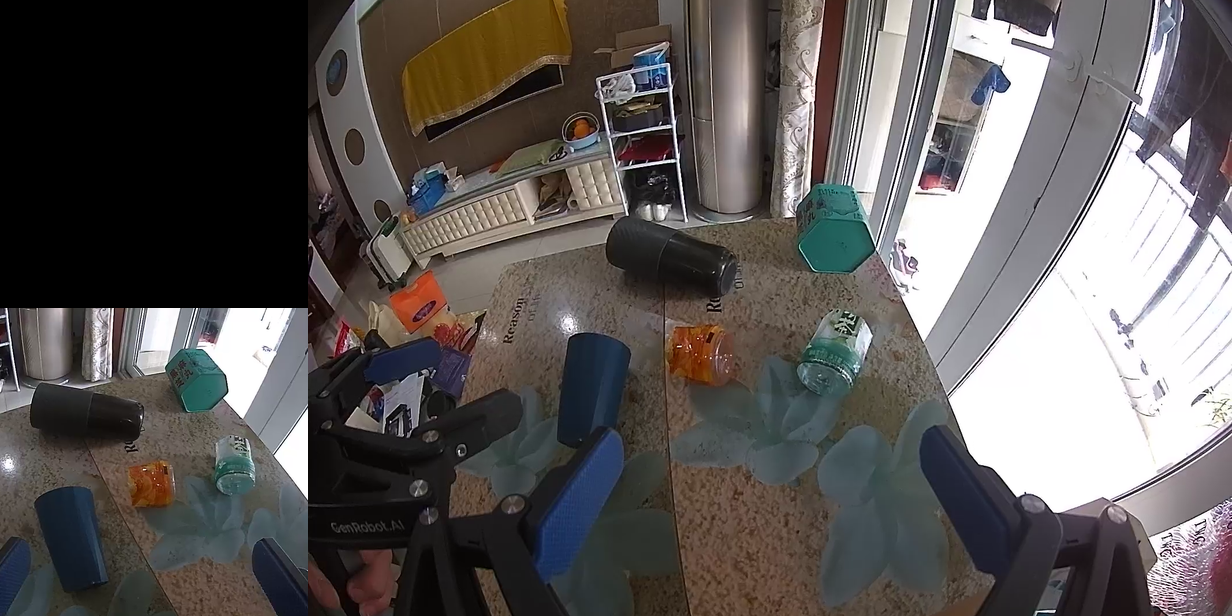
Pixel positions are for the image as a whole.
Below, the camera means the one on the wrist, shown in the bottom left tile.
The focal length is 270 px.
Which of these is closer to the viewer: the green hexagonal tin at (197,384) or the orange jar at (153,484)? the orange jar
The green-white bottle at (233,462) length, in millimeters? about 97 mm
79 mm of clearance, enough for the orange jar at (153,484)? yes
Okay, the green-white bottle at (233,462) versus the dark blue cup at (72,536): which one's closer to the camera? the dark blue cup
